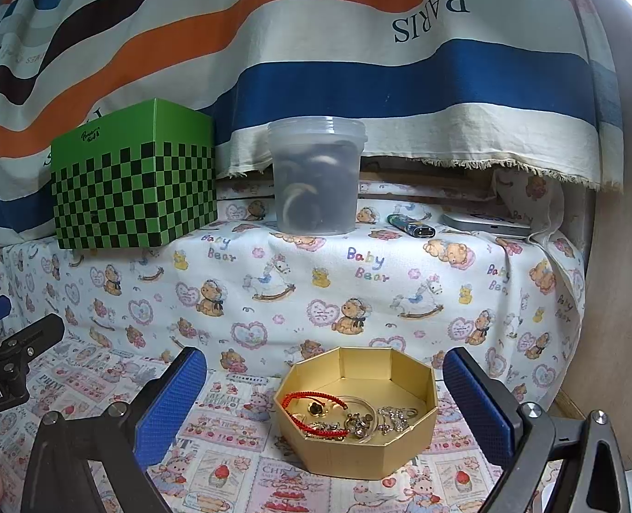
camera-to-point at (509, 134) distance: 16.8 cm.
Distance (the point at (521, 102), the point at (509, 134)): 3.4 cm.
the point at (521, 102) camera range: 15.7 cm.
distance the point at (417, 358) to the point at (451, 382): 17.6 cm.
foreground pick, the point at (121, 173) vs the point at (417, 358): The point at (121, 173).
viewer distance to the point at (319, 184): 23.5 cm.
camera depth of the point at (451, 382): 9.1 cm.
